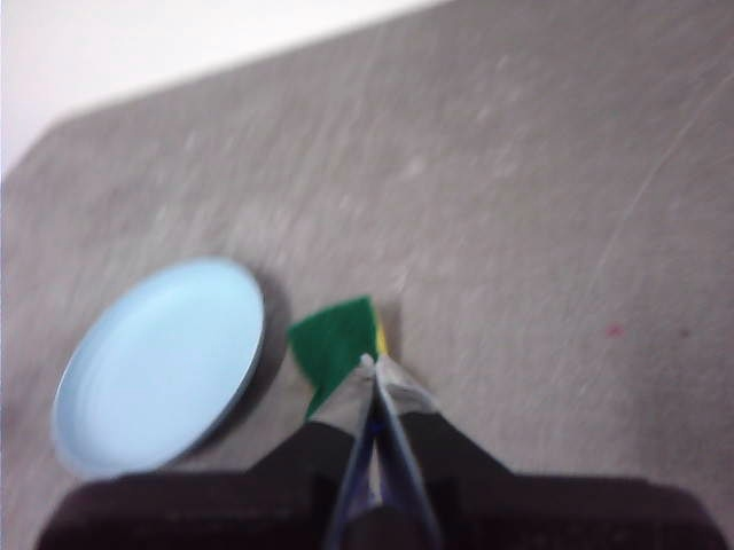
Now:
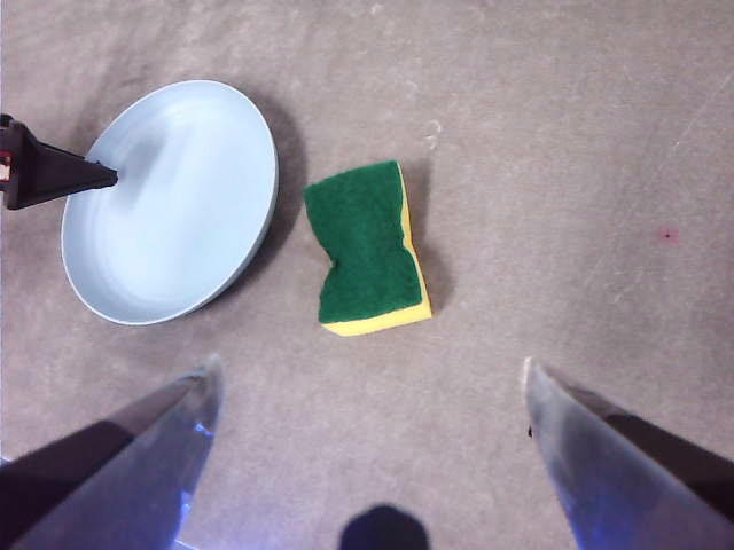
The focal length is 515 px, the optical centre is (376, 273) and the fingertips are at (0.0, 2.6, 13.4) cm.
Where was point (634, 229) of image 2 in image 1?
[585, 330]
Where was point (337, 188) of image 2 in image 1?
[317, 324]
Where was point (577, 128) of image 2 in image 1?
[518, 261]
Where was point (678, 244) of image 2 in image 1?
[625, 337]
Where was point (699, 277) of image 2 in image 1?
[650, 361]
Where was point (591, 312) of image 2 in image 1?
[563, 404]
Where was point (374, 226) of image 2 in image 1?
[352, 350]
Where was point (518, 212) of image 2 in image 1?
[481, 330]
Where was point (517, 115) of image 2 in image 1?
[468, 257]
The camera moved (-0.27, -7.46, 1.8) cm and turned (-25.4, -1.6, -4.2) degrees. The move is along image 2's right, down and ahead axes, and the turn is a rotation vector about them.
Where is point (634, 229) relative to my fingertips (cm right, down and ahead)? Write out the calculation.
In image 1: (585, 330)
Lens distortion: small
Without the rotation = (585, 330) rotated by (25.4, 1.6, 4.2) degrees = (616, 112)
Disparity in y = 112 − 229 = -117 px
Pixels from centre = 112 − 273 = -161 px
Depth = (focal length × move down − pixels from centre × move ahead) / disparity = (515 × (-7.46) − (-161) × 1.8) / (-117) = (-3841.9 − (-289.8)) / (-117) = -3552.1 / (-117) = 30.4 cm
Right of the camera = (x − centre x) × depth / focal length = (634 − 376) × 30.4 / 515 = 15.2 cm
Down from the camera = (y − centre y) × depth / focal length = (229 − 273) × 30.4 / 515 = -2.6 cm
From the fingertips = (right, down, depth) − fingertips = (15.2, -2.6, 30.4) − (0.0, 2.6, 13.4) = (15.2, -5.2, 17.0) cm
Would closing now pinch that exact spot? no
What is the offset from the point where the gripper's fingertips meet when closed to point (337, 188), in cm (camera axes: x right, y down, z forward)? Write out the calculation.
In image 1: (317, 324)
Lens distortion: small
Without the rotation = (317, 324) rotated by (25.4, 1.6, 4.2) degrees = (334, 84)
Disparity in y = 84 − 188 = -104 px
Pixels from centre = 84 − 273 = -189 px
Depth = (focal length × move down − pixels from centre × move ahead) / disparity = (515 × (-7.46) − (-189) × 1.8) / (-104) = (-3841.9 − (-340.2)) / (-104) = -3501.7 / (-104) = 33.7 cm
Right of the camera = (x − centre x) × depth / focal length = (337 − 376) × 33.7 / 515 = -2.6 cm
Down from the camera = (y − centre y) × depth / focal length = (188 − 273) × 33.7 / 515 = -5.6 cm
From the fingertips = (right, down, depth) − fingertips = (-2.6, -5.6, 33.7) − (0.0, 2.6, 13.4) = (-2.6, -8.2, 20.3) cm
Would closing now pinch that exact spot? no
